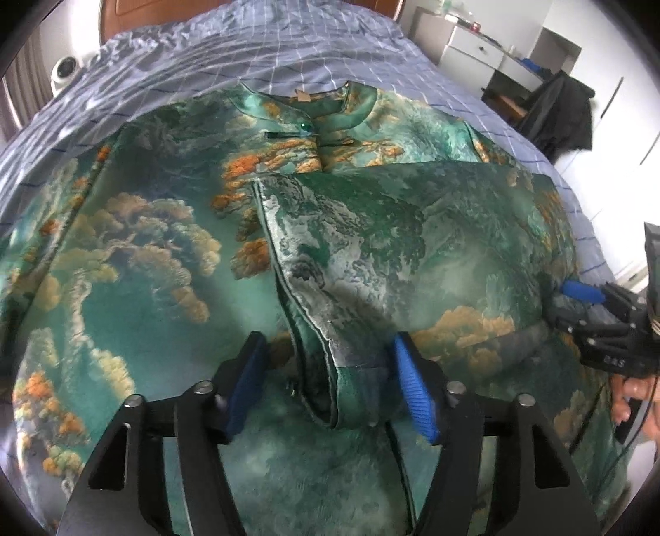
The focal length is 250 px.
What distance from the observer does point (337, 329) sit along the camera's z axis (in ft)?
0.316

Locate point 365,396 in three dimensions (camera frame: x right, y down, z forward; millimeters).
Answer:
(14, 48, 92)

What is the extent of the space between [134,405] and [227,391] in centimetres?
3.4

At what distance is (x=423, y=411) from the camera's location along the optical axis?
6.9cm

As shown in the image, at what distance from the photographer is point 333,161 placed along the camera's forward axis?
0.189 metres

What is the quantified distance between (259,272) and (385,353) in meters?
0.072

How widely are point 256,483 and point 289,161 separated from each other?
200 millimetres

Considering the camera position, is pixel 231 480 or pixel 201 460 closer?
pixel 201 460

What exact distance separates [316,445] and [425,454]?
0.050 metres

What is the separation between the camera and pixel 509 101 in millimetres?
1173

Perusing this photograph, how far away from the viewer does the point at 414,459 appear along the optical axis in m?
0.087

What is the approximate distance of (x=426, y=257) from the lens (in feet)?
0.432

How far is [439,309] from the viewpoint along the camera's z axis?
123mm

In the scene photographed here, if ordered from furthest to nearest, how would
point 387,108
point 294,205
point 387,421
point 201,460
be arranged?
point 387,108 > point 294,205 > point 387,421 > point 201,460

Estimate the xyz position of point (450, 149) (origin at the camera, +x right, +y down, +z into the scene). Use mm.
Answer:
(124, -126, 219)

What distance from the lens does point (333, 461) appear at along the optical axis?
84 mm

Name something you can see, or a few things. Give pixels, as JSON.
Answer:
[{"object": "small white fan", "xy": [64, 71]}, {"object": "large green satin garment", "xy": [136, 264]}]

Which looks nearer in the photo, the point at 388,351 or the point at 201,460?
the point at 201,460
